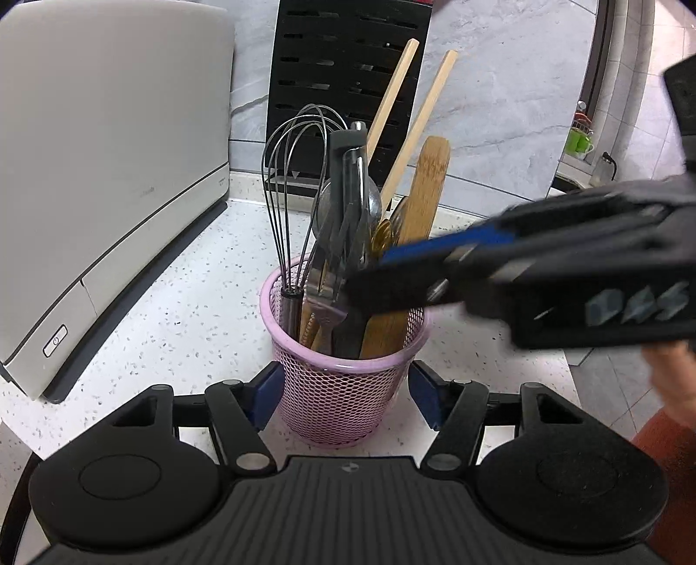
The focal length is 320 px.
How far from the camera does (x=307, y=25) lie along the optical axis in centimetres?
26.9

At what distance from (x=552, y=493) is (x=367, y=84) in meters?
0.385

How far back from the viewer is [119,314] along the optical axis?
25.6cm

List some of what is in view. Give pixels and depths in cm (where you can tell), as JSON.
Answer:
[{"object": "white appliance", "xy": [108, 174], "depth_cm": 20.3}, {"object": "wire whisk", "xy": [296, 174]}, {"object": "floor drop", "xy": [609, 369], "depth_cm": 118.3}, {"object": "wooden spatula", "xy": [424, 195]}, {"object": "black slotted knife block", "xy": [348, 65], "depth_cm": 30.0}, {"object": "pink mesh cup", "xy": [348, 391]}]

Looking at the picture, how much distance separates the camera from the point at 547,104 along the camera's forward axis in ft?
1.073

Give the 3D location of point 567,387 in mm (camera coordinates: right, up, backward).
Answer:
(222, -95, -263)

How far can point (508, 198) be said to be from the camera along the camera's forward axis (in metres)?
0.427

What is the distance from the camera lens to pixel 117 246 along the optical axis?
0.239 m

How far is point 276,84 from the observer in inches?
12.60

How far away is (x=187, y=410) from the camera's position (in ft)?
0.297

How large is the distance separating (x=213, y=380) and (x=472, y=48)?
46.5 centimetres

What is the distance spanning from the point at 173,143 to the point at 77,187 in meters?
0.132

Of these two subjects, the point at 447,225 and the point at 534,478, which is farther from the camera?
the point at 447,225

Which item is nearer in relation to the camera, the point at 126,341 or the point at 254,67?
the point at 126,341

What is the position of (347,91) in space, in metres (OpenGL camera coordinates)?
(0.000, 0.231, -0.321)

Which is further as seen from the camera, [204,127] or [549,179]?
[549,179]

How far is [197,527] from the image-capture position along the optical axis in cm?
4.2

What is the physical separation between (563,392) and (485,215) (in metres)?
0.288
